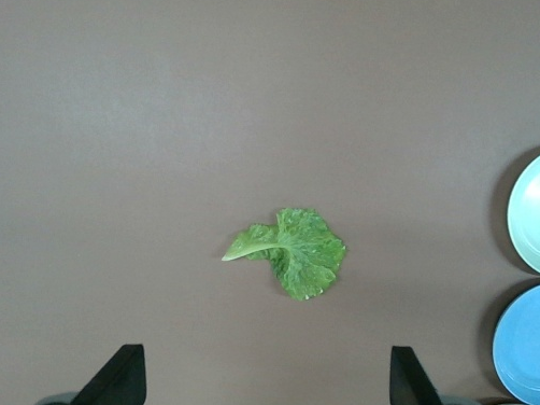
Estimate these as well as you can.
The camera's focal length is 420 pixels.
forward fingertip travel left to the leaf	0.432 m
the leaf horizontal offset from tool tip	0.027 m to the right
